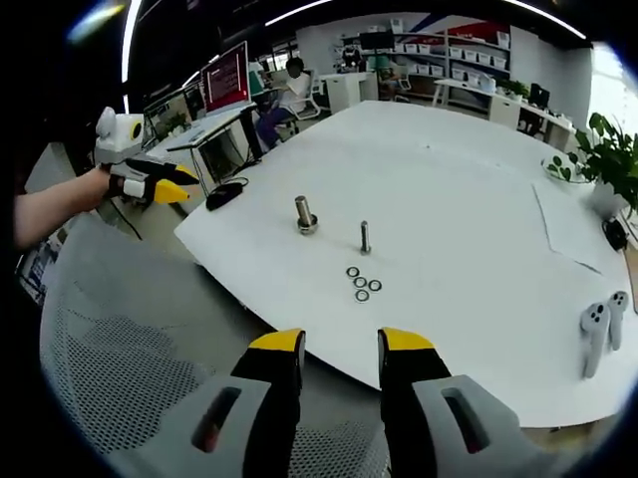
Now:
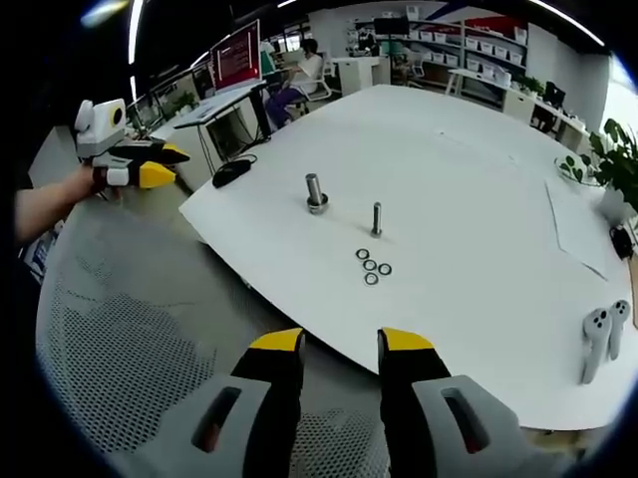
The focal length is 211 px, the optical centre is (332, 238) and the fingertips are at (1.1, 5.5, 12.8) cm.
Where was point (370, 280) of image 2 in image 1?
[361, 297]
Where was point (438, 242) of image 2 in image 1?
[426, 255]
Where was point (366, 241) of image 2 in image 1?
[356, 259]
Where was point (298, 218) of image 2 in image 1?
[289, 240]
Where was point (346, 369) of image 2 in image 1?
[343, 385]
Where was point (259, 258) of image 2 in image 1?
[253, 279]
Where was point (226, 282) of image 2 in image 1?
[222, 304]
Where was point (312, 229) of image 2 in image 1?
[302, 250]
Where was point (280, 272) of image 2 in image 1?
[274, 293]
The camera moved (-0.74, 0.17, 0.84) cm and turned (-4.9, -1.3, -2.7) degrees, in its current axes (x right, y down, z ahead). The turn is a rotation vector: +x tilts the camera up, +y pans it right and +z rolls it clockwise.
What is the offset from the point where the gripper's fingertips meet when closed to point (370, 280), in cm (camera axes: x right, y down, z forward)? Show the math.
Match in image 1: (361, 297)
Lens distortion: small
With the camera's turn undone = (361, 297) rotated by (4.9, 1.3, 2.7) degrees = (363, 279)
Shift in x = 363 − 370 = -7 px, too small to triangulate
Depth ≈ 26.1 cm
Right of the camera ≈ 4.8 cm
Down from the camera ≈ 5.4 cm
Offset = (right, down, depth) − fingertips = (4.8, 5.4, 26.1) − (1.1, 5.5, 12.8) = (3.7, -0.1, 13.3) cm
Between the fingers? no
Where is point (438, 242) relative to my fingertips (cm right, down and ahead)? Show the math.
Match in image 1: (426, 255)
Lens distortion: small
With the camera's turn undone = (426, 255) rotated by (4.9, 1.3, 2.7) degrees = (431, 242)
Shift in x = 431 − 438 = -7 px, too small to triangulate
Depth ≈ 27.9 cm
Right of the camera ≈ 15.2 cm
Down from the camera ≈ 0.6 cm
Offset = (right, down, depth) − fingertips = (15.2, 0.6, 27.9) − (1.1, 5.5, 12.8) = (14.1, -4.9, 15.1) cm
Between the fingers? no
